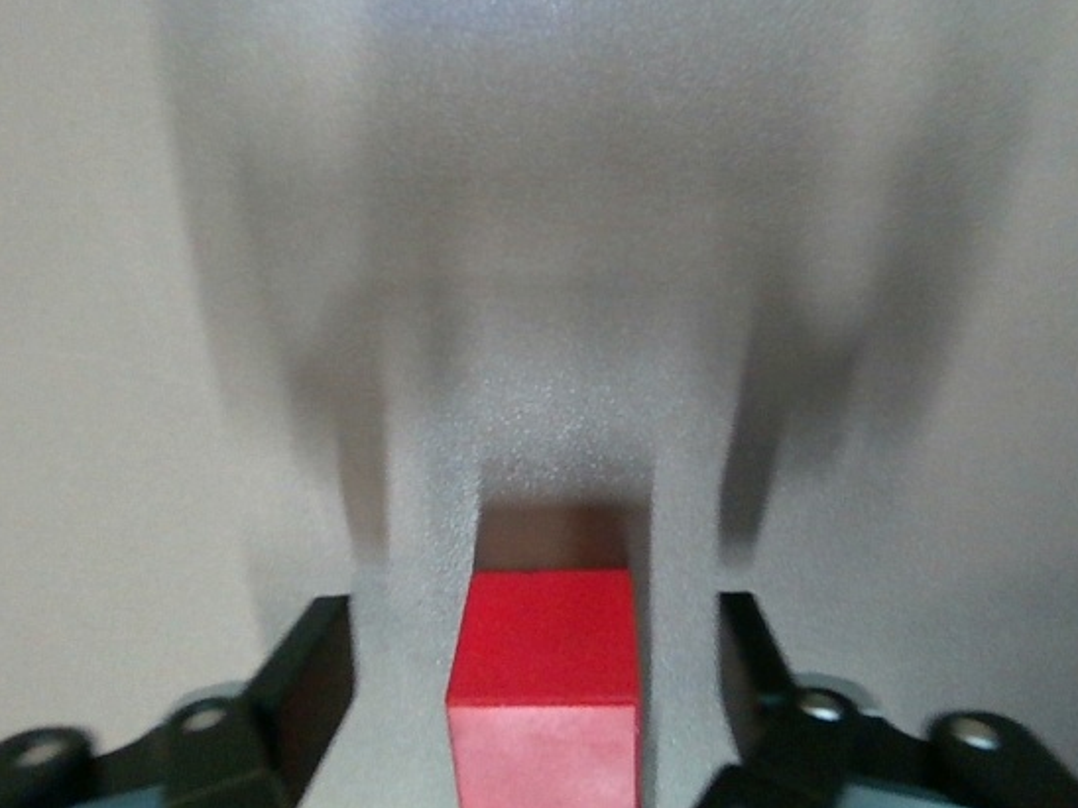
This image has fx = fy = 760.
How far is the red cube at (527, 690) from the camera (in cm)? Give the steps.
Physical size: about 3.4 cm
Edges: (449, 690), (638, 690)
Size in the image = 638 - 449 = 189 px
Distance = focal length * physical size / size in the image = 760 * 3.4 / 189 = 13.7 cm
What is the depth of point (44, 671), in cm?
17.9
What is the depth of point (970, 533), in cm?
16.0
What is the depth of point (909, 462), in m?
0.154
